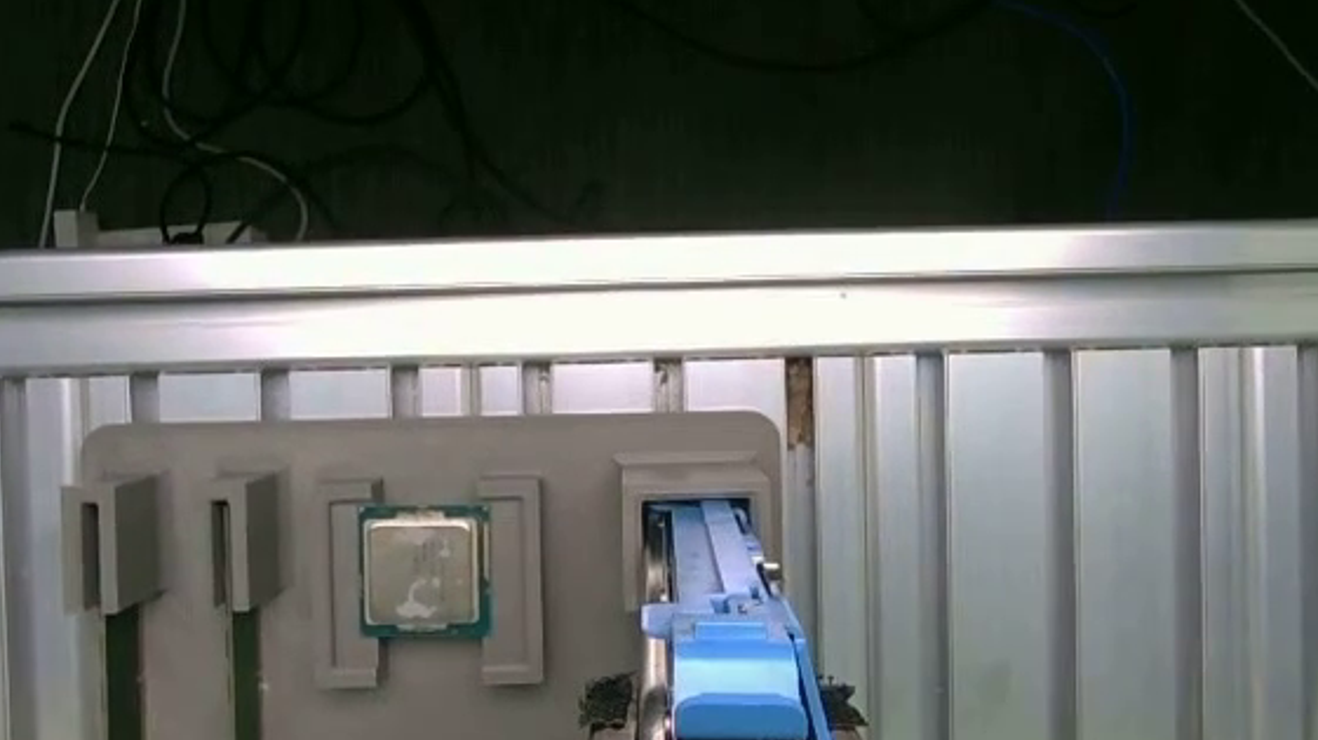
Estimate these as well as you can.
Question: Relative to the camera, what is the 3D location of the processor chip? Give three values in centimetres along the axes x right, y down, z forward.
Answer: (-6.4, 5.7, 26.2)

